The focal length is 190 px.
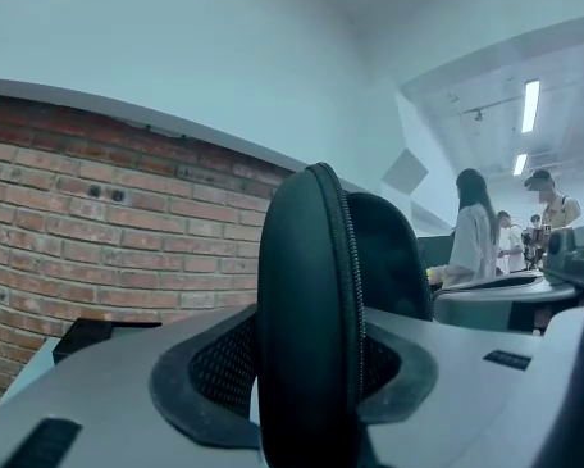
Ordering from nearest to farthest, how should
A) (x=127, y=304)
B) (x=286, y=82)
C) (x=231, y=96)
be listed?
1. (x=127, y=304)
2. (x=231, y=96)
3. (x=286, y=82)

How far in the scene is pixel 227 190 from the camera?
0.66m

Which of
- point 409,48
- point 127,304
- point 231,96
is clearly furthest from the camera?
point 409,48

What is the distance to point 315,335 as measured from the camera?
7.2cm

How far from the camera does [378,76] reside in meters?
1.05

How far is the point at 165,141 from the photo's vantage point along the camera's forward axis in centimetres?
52.7

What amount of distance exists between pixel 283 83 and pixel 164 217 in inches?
27.42

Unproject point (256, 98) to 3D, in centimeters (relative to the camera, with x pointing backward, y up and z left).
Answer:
(-59.0, 48.8, 12.9)

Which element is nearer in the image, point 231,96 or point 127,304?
point 127,304

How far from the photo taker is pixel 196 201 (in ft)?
1.96

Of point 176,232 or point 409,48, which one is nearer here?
point 176,232

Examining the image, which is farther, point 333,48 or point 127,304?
point 333,48

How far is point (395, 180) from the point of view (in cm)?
103.8

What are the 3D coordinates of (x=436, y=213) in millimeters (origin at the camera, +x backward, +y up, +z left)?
(-1611, 165, -1393)

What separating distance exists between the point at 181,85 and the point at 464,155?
13.007ft

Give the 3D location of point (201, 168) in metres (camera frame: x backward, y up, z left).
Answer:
(-0.604, 0.220, 0.313)

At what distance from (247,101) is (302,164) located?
1.032ft

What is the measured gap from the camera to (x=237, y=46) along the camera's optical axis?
21.10 inches

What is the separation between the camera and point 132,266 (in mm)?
477

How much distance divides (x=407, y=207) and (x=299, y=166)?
889mm

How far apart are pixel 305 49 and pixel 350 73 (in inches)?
15.77

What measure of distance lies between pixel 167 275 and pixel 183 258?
0.07 m

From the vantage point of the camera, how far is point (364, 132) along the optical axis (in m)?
1.03
